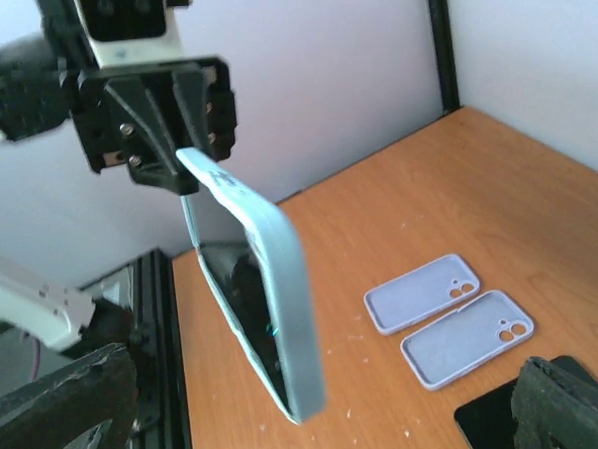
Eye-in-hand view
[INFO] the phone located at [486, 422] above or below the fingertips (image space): Below
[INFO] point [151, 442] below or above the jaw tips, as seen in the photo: Below
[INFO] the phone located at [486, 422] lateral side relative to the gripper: Right
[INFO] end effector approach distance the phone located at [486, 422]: 21 centimeters
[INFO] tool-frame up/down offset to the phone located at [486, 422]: Down: 30 centimeters
